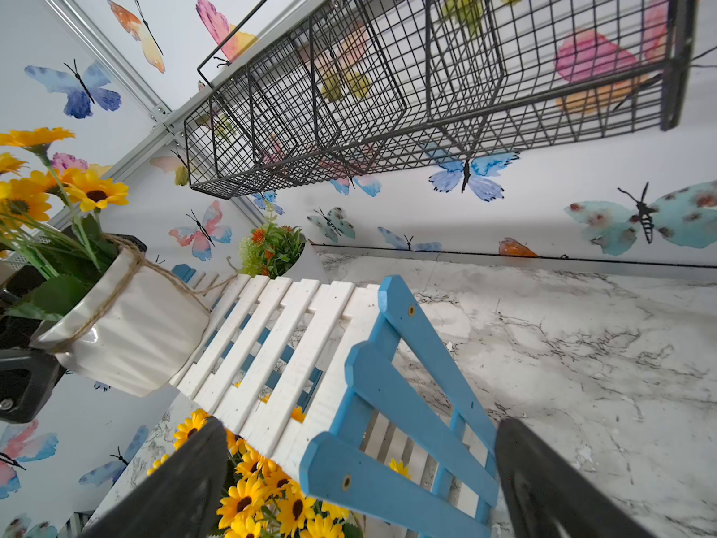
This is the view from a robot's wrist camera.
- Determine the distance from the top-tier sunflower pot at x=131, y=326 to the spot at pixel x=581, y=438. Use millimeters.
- About 424 millimeters
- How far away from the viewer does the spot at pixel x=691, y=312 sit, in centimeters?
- About 32.8 centimeters
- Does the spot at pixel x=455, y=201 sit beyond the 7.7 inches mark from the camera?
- Yes
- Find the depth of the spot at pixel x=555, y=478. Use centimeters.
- About 7.3 centimeters
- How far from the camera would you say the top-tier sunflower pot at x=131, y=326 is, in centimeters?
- About 22.0 centimeters
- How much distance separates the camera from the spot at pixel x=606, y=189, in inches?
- About 14.0 inches
